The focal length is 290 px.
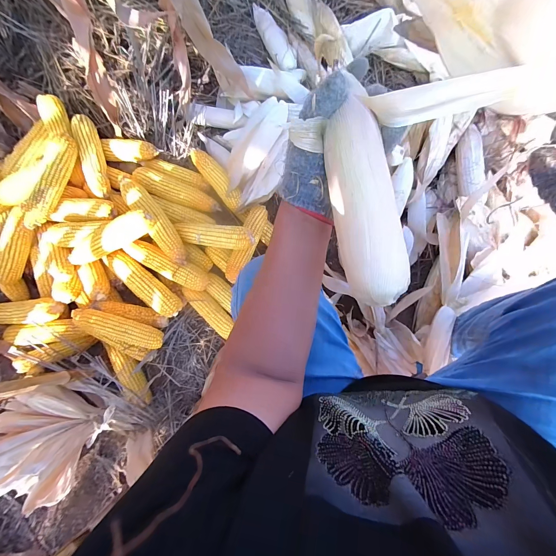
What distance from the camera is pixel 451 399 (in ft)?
0.910

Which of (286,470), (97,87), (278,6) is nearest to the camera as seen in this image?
(286,470)

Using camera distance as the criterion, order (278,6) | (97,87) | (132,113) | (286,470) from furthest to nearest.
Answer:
(278,6)
(132,113)
(97,87)
(286,470)

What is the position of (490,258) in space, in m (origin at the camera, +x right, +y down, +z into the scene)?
(0.539, -0.050, 0.728)

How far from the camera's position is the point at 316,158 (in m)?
0.291

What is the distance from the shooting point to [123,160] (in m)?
0.790

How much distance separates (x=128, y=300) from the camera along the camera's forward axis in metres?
0.800

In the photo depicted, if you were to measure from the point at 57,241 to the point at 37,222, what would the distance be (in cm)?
5.5

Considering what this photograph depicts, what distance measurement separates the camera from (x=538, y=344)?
38.4cm

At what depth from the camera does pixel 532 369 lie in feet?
1.248

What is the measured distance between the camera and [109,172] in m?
0.754

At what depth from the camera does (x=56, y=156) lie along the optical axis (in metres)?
0.664

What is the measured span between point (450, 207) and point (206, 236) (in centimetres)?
63.0

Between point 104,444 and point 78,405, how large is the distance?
0.172 metres

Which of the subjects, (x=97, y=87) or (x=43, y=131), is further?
(x=43, y=131)

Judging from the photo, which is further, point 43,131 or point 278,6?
point 278,6

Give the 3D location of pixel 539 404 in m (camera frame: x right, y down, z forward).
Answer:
(0.333, 0.161, 0.366)

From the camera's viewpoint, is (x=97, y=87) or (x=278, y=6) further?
(x=278, y=6)

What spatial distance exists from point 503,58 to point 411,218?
517 mm

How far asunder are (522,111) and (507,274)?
676mm

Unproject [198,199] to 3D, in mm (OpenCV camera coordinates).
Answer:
(-208, -205, 752)

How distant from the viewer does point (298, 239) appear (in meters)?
0.325

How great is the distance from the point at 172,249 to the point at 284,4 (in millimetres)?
802
